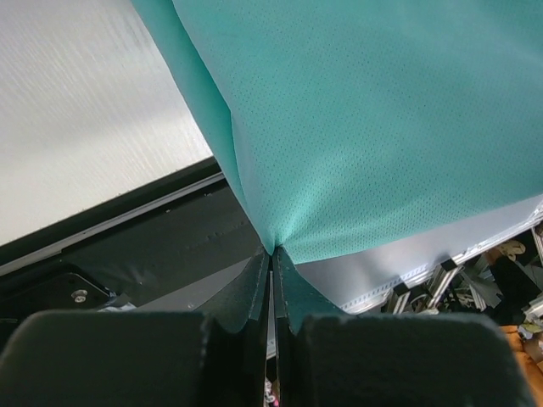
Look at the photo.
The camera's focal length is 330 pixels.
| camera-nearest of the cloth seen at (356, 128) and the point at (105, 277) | The cloth seen at (356, 128) |
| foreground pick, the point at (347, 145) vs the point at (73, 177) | The point at (347, 145) |
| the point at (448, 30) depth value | 5.7in |
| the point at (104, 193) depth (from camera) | 10.4in |
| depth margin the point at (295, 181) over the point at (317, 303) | 2.1in |
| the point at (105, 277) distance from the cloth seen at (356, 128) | 11.9in |
